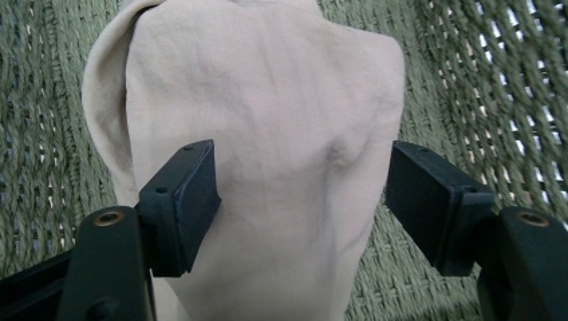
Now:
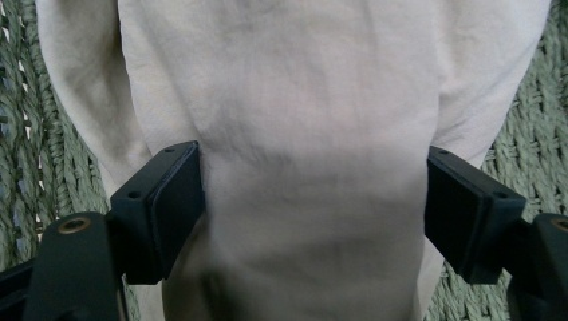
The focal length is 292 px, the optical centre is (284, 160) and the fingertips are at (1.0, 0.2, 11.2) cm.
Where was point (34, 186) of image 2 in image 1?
[59, 201]
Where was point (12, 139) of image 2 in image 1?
[47, 166]
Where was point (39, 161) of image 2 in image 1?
[62, 183]
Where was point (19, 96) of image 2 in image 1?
[51, 135]
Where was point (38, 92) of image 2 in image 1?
[62, 132]
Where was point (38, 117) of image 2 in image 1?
[63, 150]
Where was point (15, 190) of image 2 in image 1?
[47, 203]
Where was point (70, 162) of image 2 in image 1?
[84, 184]
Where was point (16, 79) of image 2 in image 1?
[50, 123]
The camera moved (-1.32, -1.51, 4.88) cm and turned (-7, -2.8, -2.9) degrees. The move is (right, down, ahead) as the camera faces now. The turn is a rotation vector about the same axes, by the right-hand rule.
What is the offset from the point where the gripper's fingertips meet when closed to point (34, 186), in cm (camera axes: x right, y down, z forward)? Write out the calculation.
Same point in image 1: (59, 201)
Lens distortion: small
Without the rotation = (59, 201) rotated by (7, 2.8, 2.9) degrees = (82, 154)
Disparity in x = 82 - 34 = 48 px
Pixels from centre = 82 - 284 = -202 px
Depth = (focal length * move right - pixels from centre * move ahead) / disparity = (292 * (-1.32) - (-202) * 4.88) / 48 = (-385.44 - (-985.76)) / 48 = 600.32 / 48 = 12.5 cm
Right of the camera = (x - centre x) * depth / focal length = (34 - 284) * 12.5 / 292 = -10.7 cm
Down from the camera = (y - centre y) * depth / focal length = (186 - 160) * 12.5 / 292 = 1.1 cm
Offset = (right, down, depth) - fingertips = (-10.7, 1.1, 12.5) - (1.0, 0.2, 11.2) = (-11.7, 0.9, 1.3) cm
Would closing now pinch that exact spot? no
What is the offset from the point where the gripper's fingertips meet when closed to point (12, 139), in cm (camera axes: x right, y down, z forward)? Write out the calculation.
Same point in image 1: (47, 166)
Lens distortion: small
Without the rotation = (47, 166) rotated by (7, 2.8, 2.9) degrees = (69, 119)
Disparity in x = 69 - 12 = 57 px
Pixels from centre = 69 - 284 = -215 px
Depth = (focal length * move right - pixels from centre * move ahead) / disparity = (292 * (-1.32) - (-215) * 4.88) / 57 = (-385.44 - (-1049.2)) / 57 = 663.76 / 57 = 11.6 cm
Right of the camera = (x - centre x) * depth / focal length = (12 - 284) * 11.6 / 292 = -10.8 cm
Down from the camera = (y - centre y) * depth / focal length = (139 - 160) * 11.6 / 292 = -0.8 cm
Offset = (right, down, depth) - fingertips = (-10.8, -0.8, 11.6) - (1.0, 0.2, 11.2) = (-11.8, -1.0, 0.4) cm
Would closing now pinch that exact spot? no
